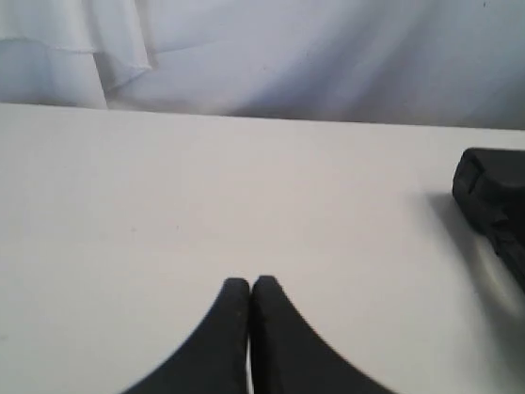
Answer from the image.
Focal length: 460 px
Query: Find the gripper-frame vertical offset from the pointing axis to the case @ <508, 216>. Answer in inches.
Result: down: 3 in
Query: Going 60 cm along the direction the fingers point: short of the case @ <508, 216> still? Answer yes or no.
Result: no
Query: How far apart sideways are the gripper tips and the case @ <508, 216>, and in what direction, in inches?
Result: right: 9 in
